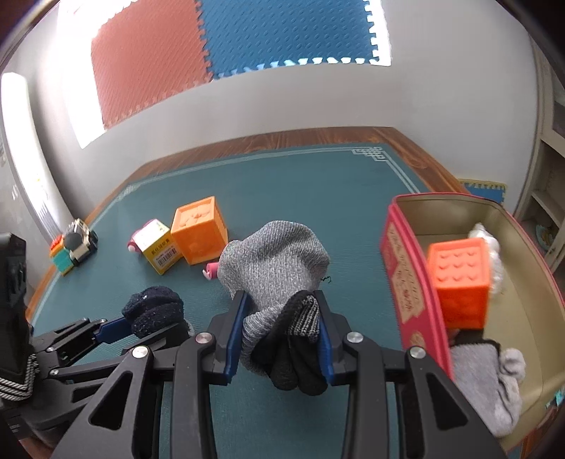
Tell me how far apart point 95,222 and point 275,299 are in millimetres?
595

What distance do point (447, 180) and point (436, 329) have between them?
1.155 feet

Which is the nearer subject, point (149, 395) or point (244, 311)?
point (149, 395)

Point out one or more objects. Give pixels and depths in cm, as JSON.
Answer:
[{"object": "red tin container", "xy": [406, 268], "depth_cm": 15.1}, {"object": "orange block", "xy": [459, 279], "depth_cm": 10.6}]

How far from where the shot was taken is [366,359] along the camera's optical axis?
62 millimetres

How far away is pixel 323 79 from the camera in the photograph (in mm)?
523

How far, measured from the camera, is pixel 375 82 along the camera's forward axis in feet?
1.627

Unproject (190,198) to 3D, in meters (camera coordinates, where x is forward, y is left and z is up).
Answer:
(0.386, 0.167, 0.082)

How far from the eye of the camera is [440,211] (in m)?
0.195

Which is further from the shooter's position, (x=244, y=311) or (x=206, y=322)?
(x=206, y=322)

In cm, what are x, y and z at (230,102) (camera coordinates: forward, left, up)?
(59.9, 15.7, 45.8)

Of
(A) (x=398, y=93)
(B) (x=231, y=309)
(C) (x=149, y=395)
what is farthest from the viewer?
(A) (x=398, y=93)

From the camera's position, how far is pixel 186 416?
39 mm

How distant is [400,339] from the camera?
0.477 feet

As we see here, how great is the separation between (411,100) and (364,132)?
0.793 ft

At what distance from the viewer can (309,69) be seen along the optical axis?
0.506 meters

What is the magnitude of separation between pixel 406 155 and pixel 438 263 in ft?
1.268

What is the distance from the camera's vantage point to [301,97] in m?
0.573
